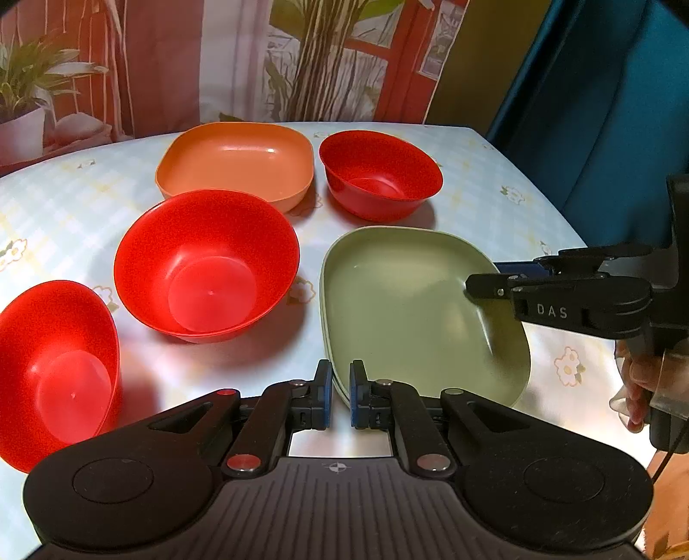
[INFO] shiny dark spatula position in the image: not in frame
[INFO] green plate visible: 1
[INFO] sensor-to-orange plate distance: 321 mm
